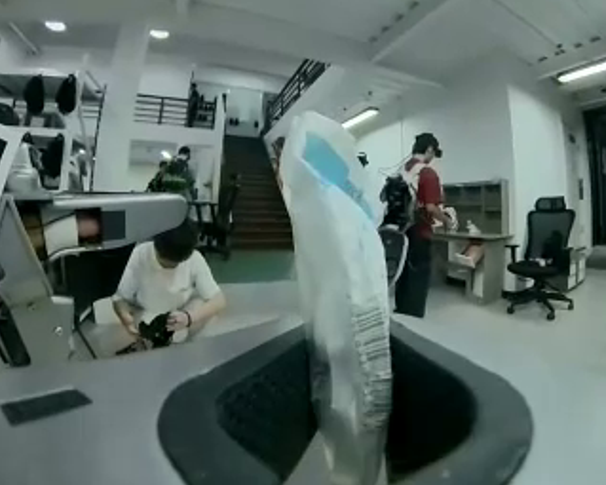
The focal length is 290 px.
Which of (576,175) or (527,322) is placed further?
(576,175)

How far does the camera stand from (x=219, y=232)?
3.77m

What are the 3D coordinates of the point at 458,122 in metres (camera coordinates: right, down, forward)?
(1.878, -1.391, 2.907)

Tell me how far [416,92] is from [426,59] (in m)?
0.75

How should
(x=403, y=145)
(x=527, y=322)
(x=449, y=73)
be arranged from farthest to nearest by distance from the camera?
(x=403, y=145) > (x=449, y=73) > (x=527, y=322)

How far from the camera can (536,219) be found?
7.509 ft

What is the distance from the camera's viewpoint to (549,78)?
246.9 cm

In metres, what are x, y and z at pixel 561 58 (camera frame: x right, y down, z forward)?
(2.985, -1.990, 2.019)

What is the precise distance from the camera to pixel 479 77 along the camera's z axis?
2507mm

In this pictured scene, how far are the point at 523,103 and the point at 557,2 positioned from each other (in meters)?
1.18

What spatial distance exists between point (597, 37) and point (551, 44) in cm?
54.6

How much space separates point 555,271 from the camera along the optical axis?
6.573 feet

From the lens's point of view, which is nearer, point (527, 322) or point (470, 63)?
point (527, 322)

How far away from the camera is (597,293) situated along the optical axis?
220.5 centimetres

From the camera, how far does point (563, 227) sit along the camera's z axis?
2.10 meters

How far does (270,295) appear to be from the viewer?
2761mm

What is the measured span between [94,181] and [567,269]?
4.17m
